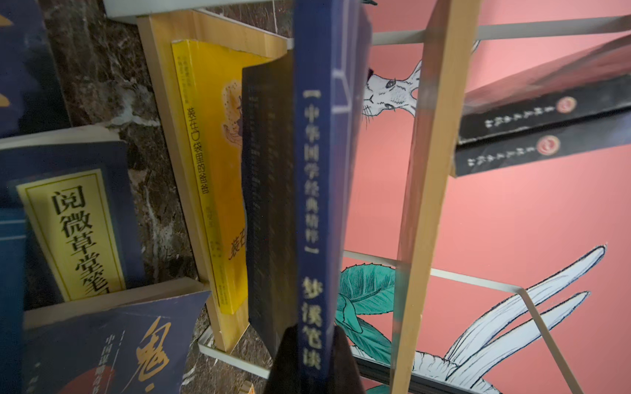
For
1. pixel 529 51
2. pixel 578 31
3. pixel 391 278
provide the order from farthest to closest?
pixel 391 278, pixel 529 51, pixel 578 31

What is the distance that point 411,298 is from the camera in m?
0.159

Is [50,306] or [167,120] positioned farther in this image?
[167,120]

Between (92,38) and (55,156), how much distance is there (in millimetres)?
86

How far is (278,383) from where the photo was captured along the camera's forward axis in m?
0.063

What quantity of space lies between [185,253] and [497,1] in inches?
19.94

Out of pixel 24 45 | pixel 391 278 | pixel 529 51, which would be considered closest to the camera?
pixel 24 45

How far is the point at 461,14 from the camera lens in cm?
10.3

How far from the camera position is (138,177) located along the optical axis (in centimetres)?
18.5

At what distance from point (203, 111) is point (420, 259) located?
6.62 inches

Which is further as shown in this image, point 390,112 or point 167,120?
point 390,112

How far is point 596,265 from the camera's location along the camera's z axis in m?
0.457

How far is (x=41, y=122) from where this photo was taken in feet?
0.384

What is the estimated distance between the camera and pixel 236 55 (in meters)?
0.196

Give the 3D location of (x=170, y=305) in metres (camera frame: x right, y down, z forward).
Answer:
(-0.106, 0.074, 0.178)

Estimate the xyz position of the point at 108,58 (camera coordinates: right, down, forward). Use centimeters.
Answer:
(-13.3, -8.4, 15.7)

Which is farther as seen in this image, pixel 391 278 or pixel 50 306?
pixel 391 278

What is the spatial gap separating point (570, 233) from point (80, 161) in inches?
25.91

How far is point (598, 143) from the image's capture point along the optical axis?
114 mm

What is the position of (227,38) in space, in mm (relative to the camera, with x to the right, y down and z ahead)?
(-75, -126, 210)

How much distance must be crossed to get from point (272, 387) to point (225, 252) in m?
0.161

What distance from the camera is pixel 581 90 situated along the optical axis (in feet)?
0.360

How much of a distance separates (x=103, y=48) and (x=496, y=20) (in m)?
0.473
